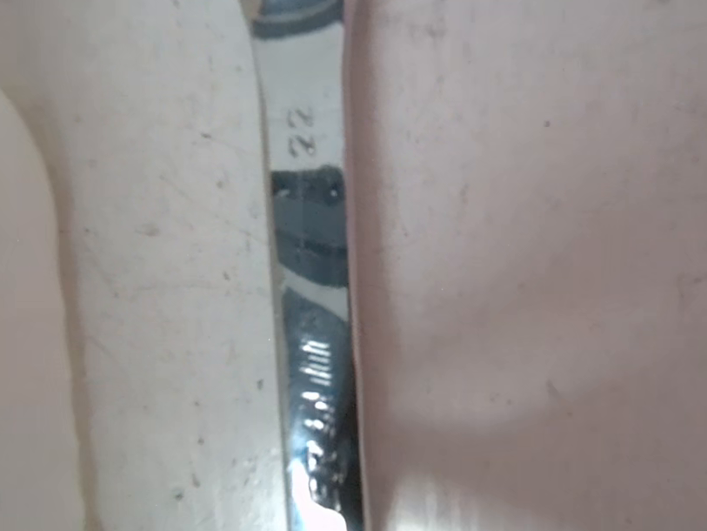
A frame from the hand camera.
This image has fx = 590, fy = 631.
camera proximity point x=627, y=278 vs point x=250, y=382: Point x=627, y=278.
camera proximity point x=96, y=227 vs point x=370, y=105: Point x=370, y=105.
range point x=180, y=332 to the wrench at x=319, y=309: 3.7 cm.
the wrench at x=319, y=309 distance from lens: 11.6 cm.
